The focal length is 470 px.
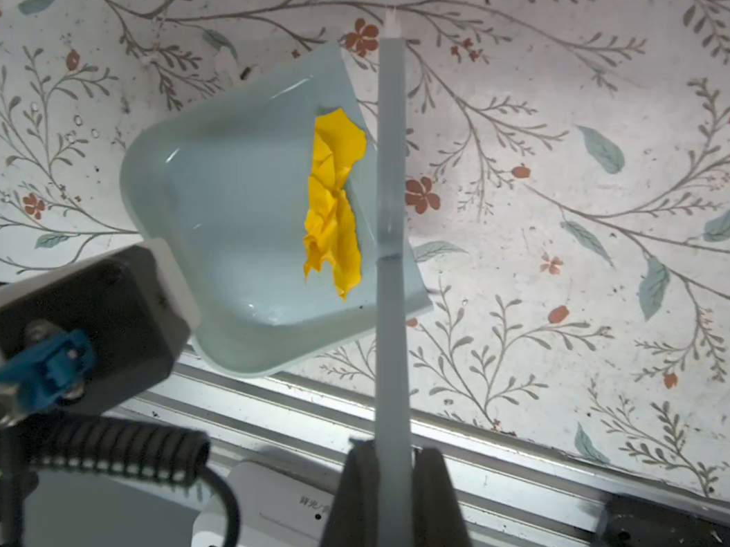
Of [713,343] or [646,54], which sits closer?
[646,54]

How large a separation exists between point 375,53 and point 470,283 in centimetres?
11.5

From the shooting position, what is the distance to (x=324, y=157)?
8.60 inches

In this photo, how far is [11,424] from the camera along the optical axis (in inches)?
3.84

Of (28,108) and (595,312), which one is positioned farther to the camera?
(28,108)

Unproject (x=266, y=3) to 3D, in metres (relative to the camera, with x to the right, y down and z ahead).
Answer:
(-0.046, -0.119, 0.209)

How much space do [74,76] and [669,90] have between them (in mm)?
296

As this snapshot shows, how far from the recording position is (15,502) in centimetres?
10.3

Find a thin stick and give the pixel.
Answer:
(391, 168)

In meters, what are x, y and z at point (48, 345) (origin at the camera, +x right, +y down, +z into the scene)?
(-0.069, 0.014, 0.110)

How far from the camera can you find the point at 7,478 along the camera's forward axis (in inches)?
3.90

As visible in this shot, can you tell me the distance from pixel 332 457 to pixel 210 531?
0.251ft

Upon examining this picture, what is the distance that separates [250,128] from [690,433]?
0.264 meters

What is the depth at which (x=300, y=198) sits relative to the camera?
0.242 meters

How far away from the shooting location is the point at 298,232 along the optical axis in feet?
0.820

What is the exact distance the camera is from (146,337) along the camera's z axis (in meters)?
0.123

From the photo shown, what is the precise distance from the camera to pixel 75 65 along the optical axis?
253 millimetres
